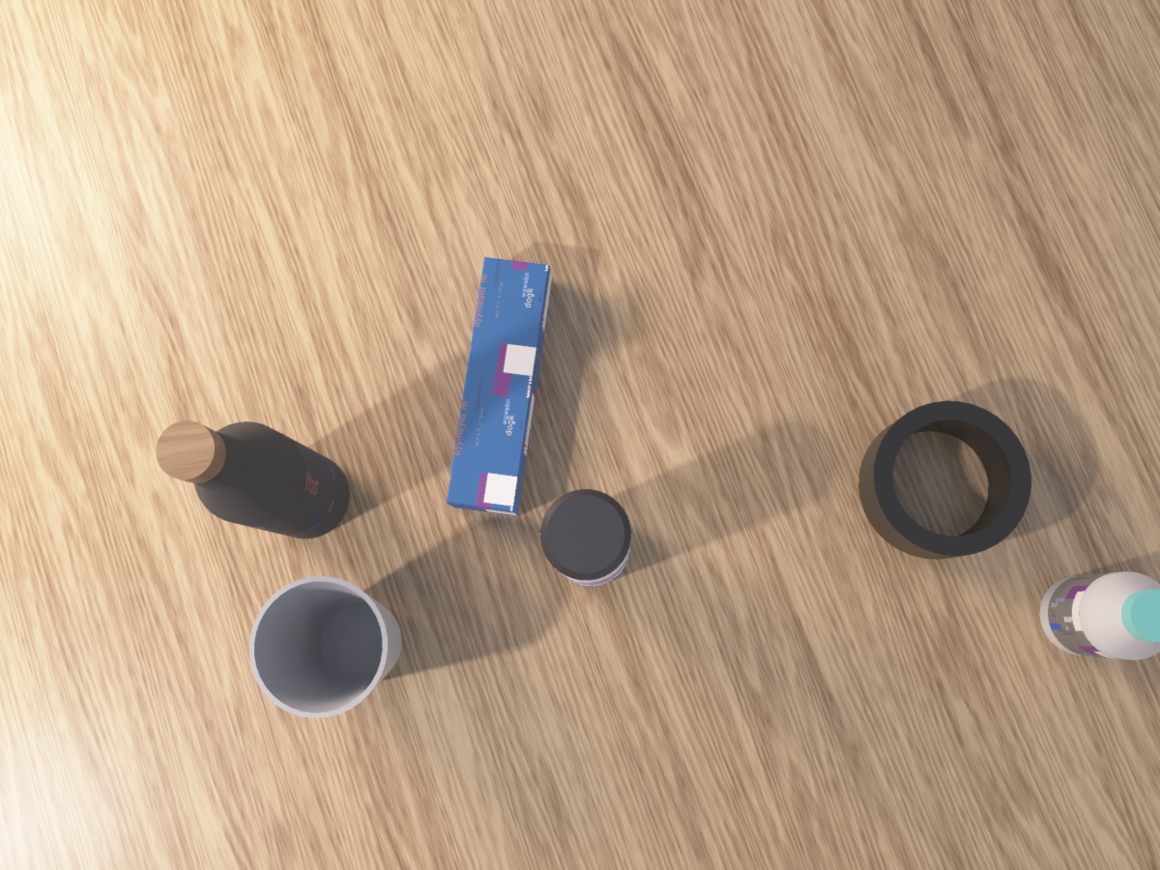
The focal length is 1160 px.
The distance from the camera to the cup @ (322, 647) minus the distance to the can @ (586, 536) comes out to one hundred twenty-four millimetres.
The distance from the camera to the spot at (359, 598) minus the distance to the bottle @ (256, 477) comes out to one hundred twenty-one millimetres.
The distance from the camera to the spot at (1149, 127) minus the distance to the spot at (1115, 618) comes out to one hundred forty-five millimetres.
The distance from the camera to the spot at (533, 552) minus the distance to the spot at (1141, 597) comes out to one hundred thirty millimetres.
